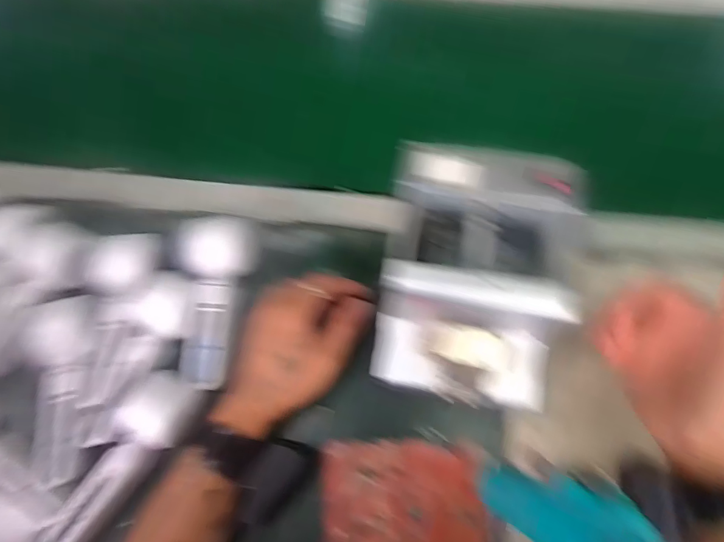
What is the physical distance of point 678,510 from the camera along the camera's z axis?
1.145 feet

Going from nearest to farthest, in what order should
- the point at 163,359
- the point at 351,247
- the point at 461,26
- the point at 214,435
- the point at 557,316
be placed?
the point at 557,316 < the point at 214,435 < the point at 163,359 < the point at 351,247 < the point at 461,26

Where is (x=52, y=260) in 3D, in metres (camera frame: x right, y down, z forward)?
(-0.303, -0.010, 0.452)

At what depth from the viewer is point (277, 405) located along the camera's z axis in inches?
15.80

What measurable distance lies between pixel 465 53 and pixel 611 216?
0.27 m

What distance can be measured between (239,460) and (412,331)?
18.2 centimetres

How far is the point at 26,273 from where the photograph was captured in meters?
0.45

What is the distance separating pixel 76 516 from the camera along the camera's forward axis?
1.259ft

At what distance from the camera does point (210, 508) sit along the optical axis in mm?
374

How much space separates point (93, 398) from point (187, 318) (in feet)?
0.36

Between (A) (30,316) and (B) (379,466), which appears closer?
(B) (379,466)

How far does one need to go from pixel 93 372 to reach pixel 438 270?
32.8 centimetres

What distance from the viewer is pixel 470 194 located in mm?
360

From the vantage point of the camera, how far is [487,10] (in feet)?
1.87

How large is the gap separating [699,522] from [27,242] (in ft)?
2.05

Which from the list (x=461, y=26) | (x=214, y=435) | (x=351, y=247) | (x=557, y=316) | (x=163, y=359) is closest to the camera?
(x=557, y=316)

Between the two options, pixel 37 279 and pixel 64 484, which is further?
pixel 37 279

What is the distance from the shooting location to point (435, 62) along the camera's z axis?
0.60 m

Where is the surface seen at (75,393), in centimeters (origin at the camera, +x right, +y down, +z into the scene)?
(-26.3, 11.2, 42.1)

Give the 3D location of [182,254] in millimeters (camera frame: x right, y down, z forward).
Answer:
(-173, -16, 449)

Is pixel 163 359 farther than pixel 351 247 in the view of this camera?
No

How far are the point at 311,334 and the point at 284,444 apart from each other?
0.323 feet

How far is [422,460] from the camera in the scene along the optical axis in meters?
0.39
